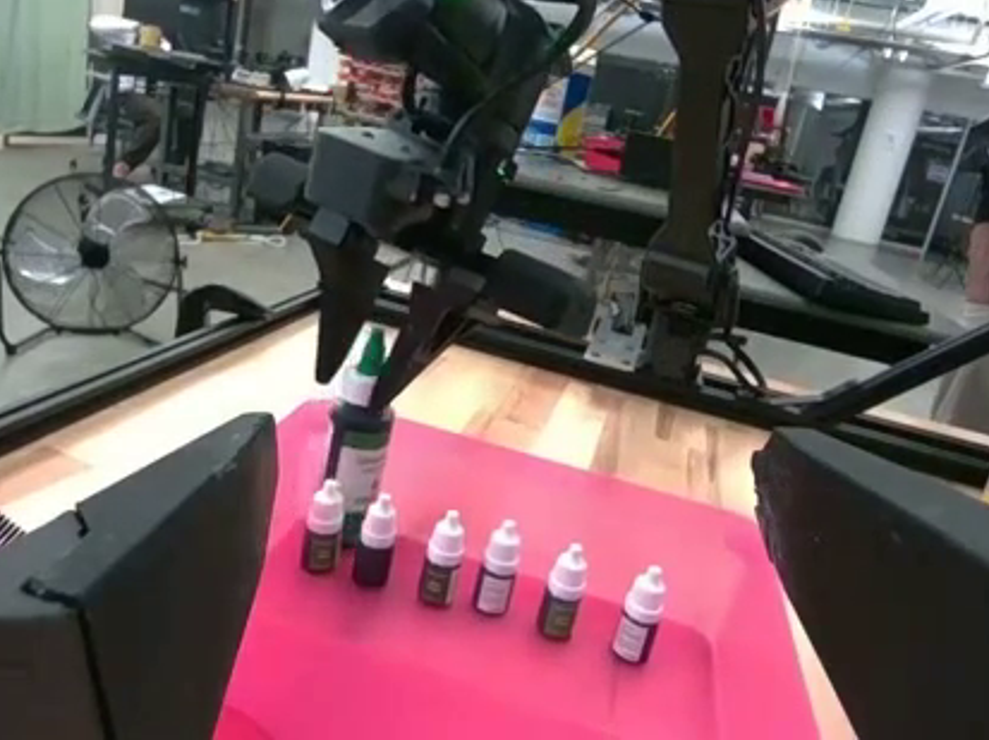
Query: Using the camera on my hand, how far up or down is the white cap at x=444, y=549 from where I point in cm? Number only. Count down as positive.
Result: +20.4
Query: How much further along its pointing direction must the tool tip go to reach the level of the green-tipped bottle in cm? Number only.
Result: 27.4
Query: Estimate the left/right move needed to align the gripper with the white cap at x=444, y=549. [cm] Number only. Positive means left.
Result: +1.7
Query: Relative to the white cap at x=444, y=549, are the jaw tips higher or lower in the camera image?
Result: higher
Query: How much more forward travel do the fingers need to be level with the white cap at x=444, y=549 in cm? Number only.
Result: 25.2
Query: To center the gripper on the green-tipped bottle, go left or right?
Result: left
